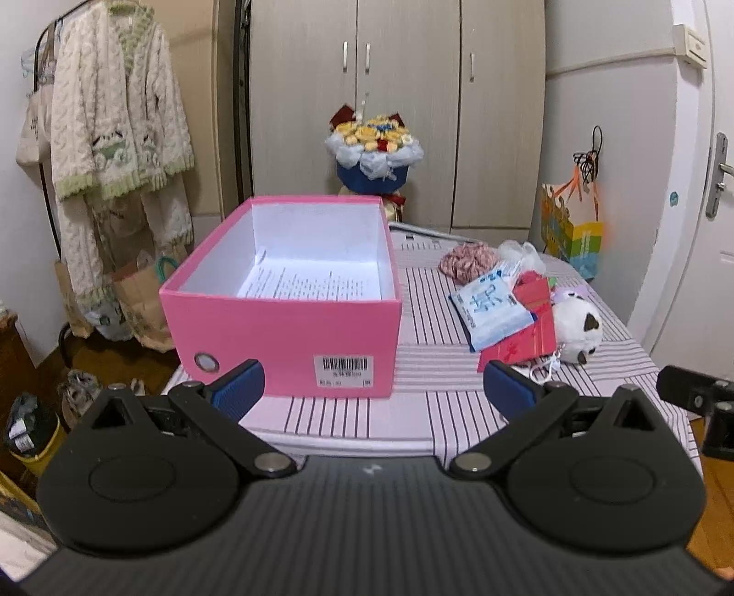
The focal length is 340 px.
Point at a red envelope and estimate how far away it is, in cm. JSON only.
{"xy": [528, 330], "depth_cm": 35.3}
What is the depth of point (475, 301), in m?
0.427
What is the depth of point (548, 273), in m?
0.575
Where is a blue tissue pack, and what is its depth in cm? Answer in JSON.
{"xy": [489, 312], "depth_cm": 39.5}
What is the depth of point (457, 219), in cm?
123.1
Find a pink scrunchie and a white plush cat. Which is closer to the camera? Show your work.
Pink scrunchie: pixel (468, 262), depth ≈ 49.4 cm
White plush cat: pixel (576, 328), depth ≈ 32.1 cm
Depths: 32.1 < 49.4
Closer to the camera: white plush cat
